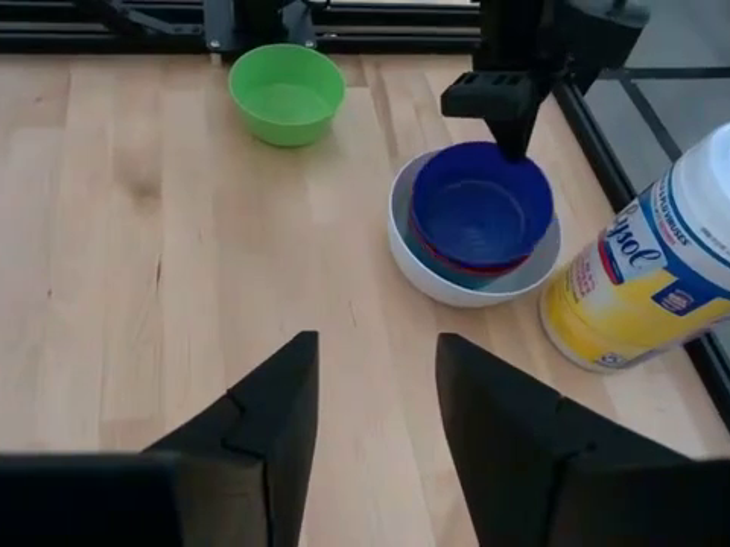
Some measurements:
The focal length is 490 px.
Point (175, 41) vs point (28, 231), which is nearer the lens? point (28, 231)
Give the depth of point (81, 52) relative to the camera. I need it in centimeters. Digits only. 52.5
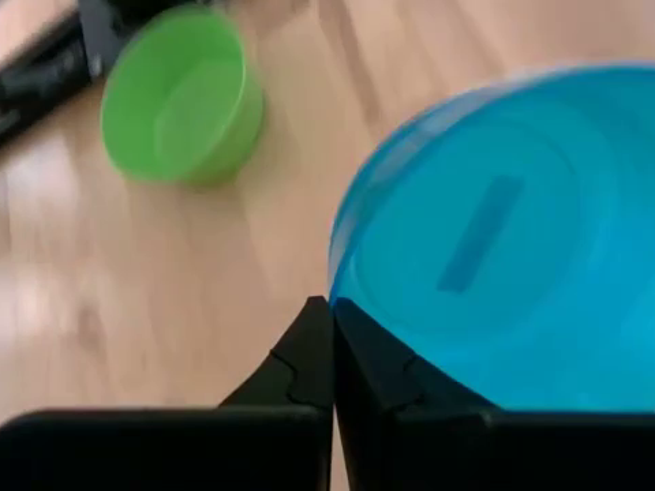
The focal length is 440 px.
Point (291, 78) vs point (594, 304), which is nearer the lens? point (594, 304)
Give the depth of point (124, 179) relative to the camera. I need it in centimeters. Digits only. 34.0
